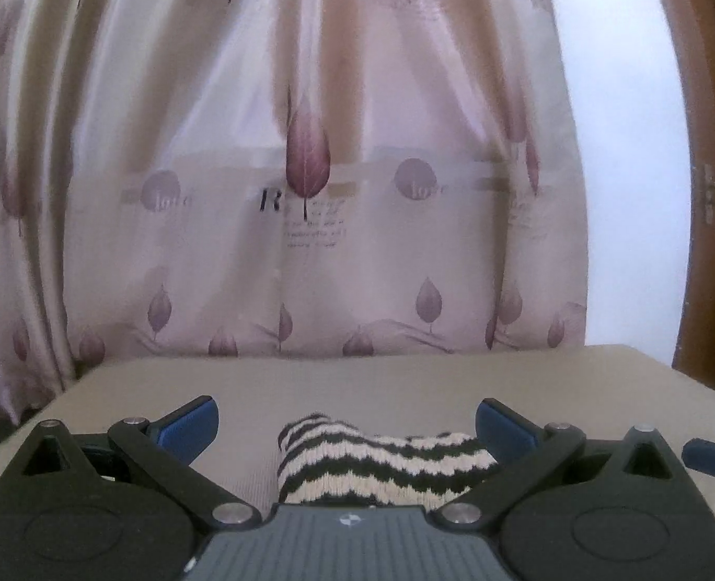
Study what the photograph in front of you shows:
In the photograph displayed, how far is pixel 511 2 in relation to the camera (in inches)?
22.62

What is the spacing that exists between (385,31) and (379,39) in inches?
1.02

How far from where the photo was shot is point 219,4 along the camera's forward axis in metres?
0.56

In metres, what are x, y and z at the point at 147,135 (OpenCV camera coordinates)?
(-0.376, -0.285, 0.595)

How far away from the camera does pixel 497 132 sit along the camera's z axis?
0.63 metres

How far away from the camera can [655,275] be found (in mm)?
786

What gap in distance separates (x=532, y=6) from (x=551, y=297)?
632 millimetres

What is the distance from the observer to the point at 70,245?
0.58 meters

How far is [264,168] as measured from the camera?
61.3 centimetres

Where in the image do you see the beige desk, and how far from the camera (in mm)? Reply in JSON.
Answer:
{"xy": [354, 382], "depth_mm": 606}

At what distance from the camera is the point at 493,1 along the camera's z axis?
562mm

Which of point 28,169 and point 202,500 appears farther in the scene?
point 28,169

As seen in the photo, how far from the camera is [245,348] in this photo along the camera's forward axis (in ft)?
2.31

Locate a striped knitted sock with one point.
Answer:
(379, 465)

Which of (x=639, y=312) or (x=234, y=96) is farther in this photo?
(x=639, y=312)

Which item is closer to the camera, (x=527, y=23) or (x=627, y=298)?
(x=527, y=23)

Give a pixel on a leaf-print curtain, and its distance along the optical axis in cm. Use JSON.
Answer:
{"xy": [301, 167], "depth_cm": 58.8}

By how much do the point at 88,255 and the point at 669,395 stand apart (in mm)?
1111

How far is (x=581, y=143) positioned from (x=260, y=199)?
26.64 inches

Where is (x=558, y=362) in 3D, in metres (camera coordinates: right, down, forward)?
(0.397, 0.139, 0.688)
